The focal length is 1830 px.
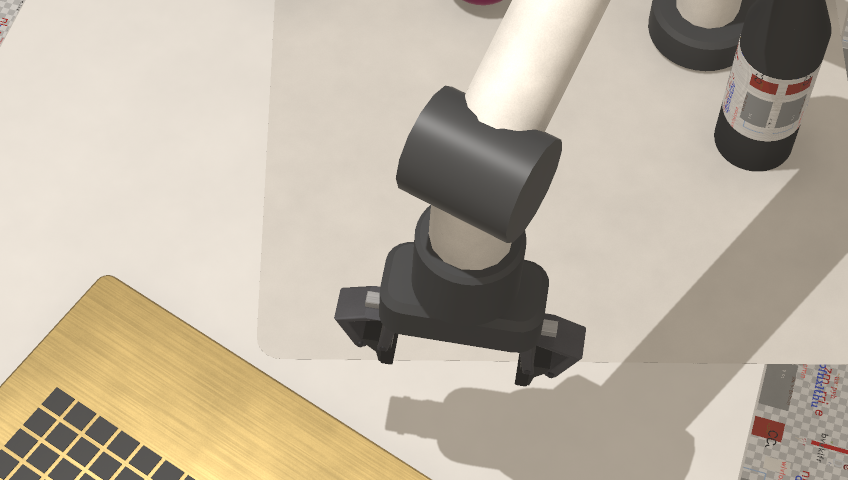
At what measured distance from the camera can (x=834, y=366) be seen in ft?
6.80

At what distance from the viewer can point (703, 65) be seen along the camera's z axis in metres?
1.41

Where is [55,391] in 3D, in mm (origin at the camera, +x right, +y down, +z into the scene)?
(-252, 104, 1250)

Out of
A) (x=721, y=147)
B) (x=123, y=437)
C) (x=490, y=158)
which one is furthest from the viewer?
(x=721, y=147)

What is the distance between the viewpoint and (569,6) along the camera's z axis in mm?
983

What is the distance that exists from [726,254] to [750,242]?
0.02 m

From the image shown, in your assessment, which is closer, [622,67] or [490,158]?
[490,158]

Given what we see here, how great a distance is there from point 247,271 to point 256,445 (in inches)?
5.69

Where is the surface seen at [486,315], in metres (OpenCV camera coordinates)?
(0.037, 0.045, 1.084)

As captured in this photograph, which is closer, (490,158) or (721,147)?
(490,158)

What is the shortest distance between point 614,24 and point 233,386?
1.422 ft

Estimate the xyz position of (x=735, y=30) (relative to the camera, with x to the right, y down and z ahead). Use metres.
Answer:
(0.238, -0.160, 1.400)

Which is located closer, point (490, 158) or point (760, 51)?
point (490, 158)

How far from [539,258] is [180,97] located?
0.998 feet

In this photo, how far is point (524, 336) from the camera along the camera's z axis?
110.3 centimetres

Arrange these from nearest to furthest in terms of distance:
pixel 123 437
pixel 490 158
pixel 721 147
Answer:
pixel 490 158 < pixel 123 437 < pixel 721 147

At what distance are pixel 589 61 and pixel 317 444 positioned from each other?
1.284 feet

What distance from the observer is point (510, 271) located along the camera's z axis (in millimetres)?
1059

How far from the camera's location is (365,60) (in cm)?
142.0

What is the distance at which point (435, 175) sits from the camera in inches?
38.89

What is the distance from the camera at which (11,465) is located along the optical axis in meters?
1.22

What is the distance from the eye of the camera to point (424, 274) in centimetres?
106.8

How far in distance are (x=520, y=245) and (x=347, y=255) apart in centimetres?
28.4
